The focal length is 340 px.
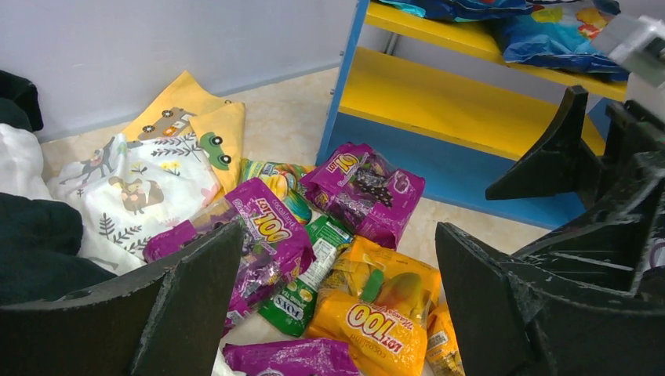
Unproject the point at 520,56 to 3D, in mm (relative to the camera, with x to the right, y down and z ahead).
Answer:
(215, -155, 397)

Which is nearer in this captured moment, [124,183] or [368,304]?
[368,304]

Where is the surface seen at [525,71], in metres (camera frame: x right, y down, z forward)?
(0.233, -0.145, 0.417)

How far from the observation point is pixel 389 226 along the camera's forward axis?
47.6 cm

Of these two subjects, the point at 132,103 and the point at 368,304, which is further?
the point at 132,103

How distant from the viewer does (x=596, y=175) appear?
0.272 m

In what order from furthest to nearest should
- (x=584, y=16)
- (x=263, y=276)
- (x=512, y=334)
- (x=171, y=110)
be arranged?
(x=171, y=110), (x=584, y=16), (x=263, y=276), (x=512, y=334)

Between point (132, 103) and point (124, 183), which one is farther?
point (132, 103)

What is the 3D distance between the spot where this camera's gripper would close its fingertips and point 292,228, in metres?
0.273

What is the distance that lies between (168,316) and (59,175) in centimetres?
51.8

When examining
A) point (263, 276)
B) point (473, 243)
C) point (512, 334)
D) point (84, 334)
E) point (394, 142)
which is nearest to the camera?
point (84, 334)

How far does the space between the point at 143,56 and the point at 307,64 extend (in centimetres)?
37.8

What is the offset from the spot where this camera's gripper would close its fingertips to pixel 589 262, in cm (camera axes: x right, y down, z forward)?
(17.2, 3.1, 8.0)

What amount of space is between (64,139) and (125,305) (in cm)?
59.5

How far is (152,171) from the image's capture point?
48.6 centimetres

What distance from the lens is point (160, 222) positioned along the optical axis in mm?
440

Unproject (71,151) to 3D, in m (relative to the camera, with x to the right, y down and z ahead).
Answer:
(-0.403, -0.055, 0.507)

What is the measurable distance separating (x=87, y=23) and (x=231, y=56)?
0.248 meters

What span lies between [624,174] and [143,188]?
50.0cm

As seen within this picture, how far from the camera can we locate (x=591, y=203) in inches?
11.02

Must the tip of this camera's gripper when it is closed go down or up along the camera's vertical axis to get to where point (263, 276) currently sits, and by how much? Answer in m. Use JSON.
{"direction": "down", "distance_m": 0.077}

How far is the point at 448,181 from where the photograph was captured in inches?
25.76

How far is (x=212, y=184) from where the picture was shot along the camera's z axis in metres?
0.508

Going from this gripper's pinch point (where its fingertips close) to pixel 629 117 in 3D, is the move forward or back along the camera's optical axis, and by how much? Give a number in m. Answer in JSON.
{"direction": "forward", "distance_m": 0.086}

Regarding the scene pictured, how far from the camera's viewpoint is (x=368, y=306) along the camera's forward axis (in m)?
0.377

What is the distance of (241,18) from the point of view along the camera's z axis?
637mm

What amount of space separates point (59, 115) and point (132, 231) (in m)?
0.271
